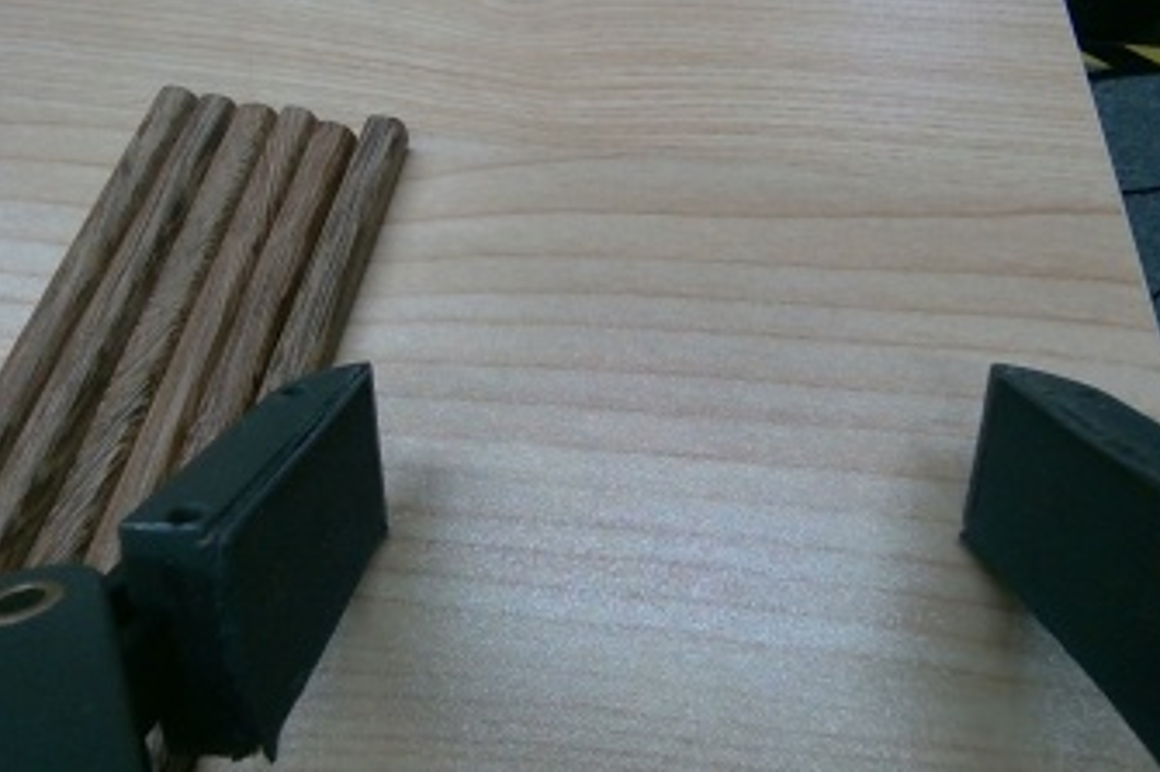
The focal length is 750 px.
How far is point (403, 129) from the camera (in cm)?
13.0
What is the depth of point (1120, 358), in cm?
11.5
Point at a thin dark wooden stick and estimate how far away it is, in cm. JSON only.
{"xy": [50, 524], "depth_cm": 9.8}
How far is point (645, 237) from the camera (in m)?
0.126
